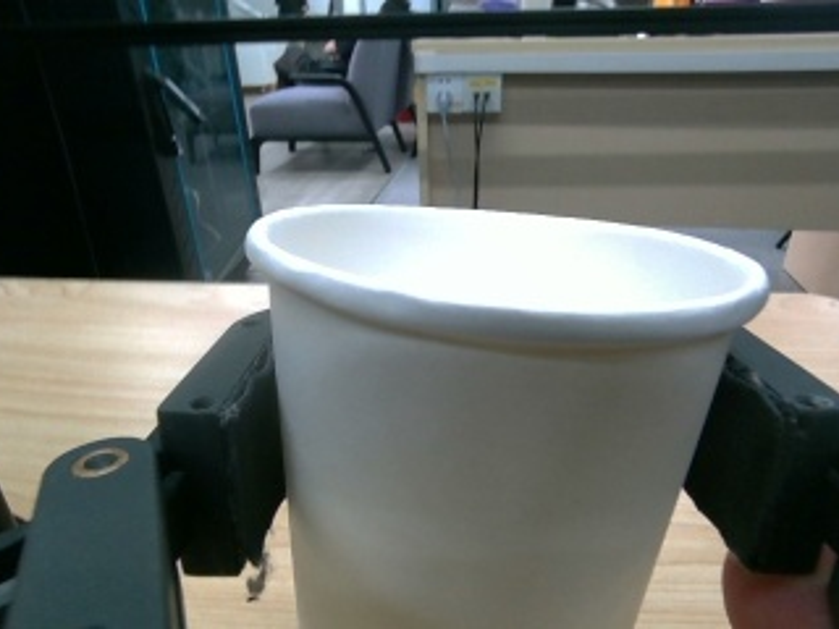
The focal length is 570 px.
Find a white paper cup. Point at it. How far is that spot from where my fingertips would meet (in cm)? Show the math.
Where the fingertips would meet: at (475, 357), depth ≈ 11.2 cm
White paper cup: at (504, 342), depth ≈ 5.3 cm
Forward = object depth - fingertip depth = 5.3 - 11.2 = -5.9 cm
Right of the fingertips ≈ -0.2 cm
Down from the fingertips ≈ -0.6 cm
Distance = √(forward² + right² + down²) = √((-5.9)² + (-0.2)² + (-0.6)²) = 5.9 cm
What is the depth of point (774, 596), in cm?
7.6
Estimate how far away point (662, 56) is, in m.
1.192
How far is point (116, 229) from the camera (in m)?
1.273
